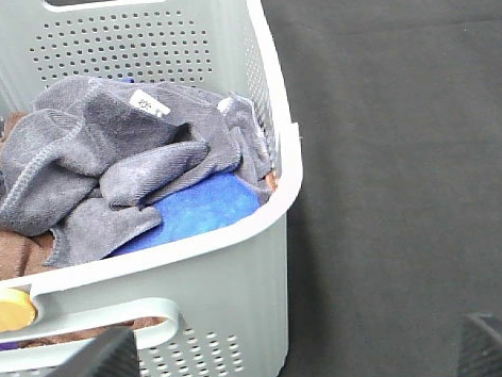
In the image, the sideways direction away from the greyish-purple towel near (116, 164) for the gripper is right.
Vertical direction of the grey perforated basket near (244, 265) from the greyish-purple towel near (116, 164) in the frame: down
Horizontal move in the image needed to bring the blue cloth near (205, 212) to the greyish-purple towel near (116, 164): left.
